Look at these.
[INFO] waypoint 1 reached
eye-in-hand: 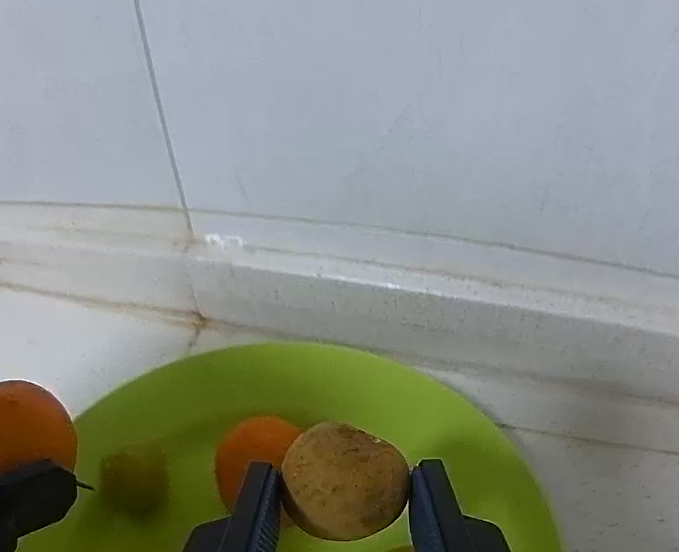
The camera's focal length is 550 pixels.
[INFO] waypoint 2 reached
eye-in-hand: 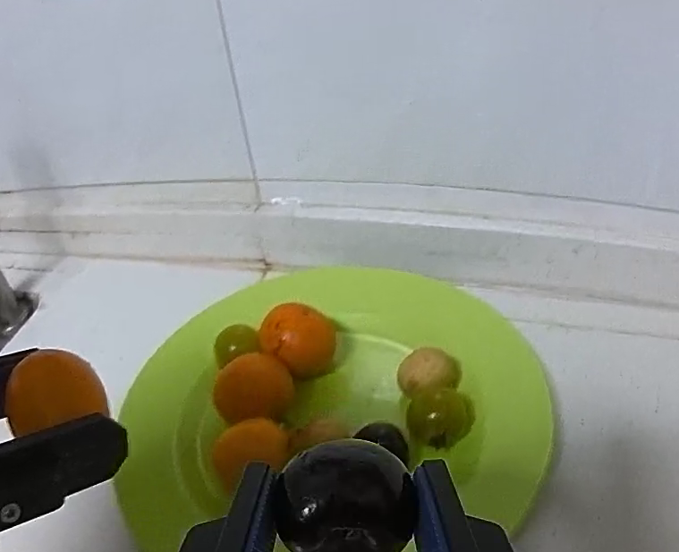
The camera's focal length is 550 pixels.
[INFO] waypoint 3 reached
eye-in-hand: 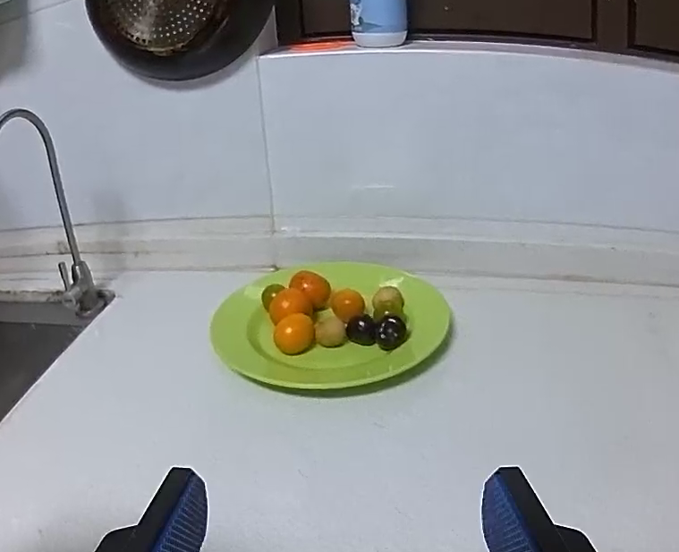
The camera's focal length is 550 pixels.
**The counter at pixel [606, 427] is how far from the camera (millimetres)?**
375 millimetres.

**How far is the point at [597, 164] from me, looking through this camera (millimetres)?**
542 millimetres.

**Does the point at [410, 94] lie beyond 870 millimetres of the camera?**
No.

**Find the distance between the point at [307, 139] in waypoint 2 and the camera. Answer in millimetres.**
344 millimetres.

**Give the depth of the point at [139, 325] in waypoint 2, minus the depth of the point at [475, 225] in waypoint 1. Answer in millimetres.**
137 millimetres.

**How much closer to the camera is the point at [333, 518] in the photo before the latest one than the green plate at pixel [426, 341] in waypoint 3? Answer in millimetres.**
362 millimetres.

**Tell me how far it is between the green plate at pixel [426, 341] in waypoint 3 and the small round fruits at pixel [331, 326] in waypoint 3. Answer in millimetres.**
84 millimetres.

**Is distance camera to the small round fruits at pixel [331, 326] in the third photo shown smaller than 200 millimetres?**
No.

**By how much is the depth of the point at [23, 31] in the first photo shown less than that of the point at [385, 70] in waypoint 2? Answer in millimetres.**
73 millimetres.

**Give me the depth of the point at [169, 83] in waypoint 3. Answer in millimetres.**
582 millimetres.

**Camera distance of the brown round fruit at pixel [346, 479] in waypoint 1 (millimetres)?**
107 millimetres.

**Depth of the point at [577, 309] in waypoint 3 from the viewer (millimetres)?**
534 millimetres.

